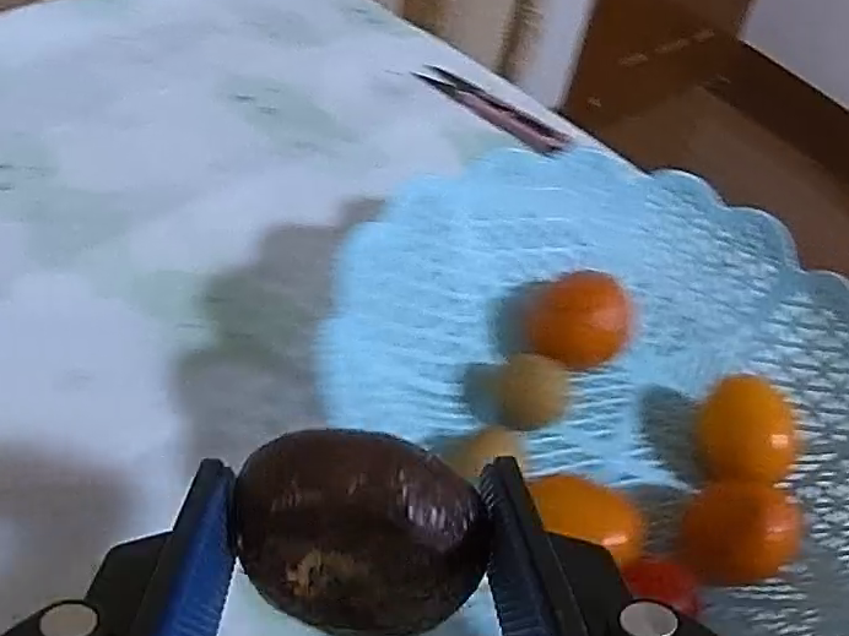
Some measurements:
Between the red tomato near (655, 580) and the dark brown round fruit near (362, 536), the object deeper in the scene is the red tomato.
